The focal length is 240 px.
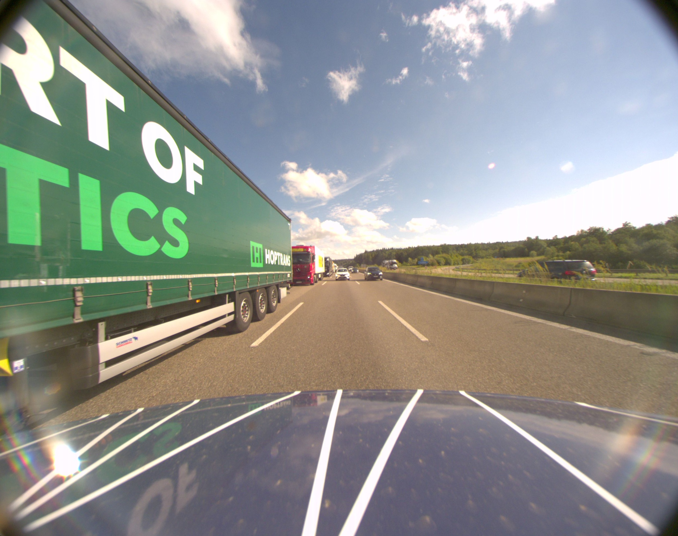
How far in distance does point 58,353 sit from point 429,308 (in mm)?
9587

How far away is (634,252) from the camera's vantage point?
78.5m

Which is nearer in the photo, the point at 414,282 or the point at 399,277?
the point at 414,282

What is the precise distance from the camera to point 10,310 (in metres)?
1.71

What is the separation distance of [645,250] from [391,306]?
11714 centimetres

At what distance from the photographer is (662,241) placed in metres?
74.0

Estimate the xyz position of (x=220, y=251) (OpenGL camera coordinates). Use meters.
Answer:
(-2.39, 0.39, -4.76)

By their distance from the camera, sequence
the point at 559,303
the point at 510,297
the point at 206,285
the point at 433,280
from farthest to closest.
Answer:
the point at 433,280 → the point at 510,297 → the point at 559,303 → the point at 206,285

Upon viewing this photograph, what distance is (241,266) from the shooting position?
226 inches

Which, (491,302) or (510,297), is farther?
(491,302)

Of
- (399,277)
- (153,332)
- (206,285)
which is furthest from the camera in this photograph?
(399,277)

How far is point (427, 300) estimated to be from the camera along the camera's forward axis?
38.1 ft

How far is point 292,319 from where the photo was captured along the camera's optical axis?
26.0 feet

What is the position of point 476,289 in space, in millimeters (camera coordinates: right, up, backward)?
(6716, -899, -11695)

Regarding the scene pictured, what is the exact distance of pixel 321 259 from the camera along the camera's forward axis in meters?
31.2

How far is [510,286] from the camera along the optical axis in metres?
9.47

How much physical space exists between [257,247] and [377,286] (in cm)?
1457

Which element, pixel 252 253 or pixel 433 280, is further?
pixel 433 280

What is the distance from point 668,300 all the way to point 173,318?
33.4 feet

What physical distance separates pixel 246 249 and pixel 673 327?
9267 mm

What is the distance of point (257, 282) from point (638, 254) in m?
122

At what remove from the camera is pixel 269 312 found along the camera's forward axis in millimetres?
8185

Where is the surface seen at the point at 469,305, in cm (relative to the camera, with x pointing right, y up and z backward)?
(534, -144, -987)
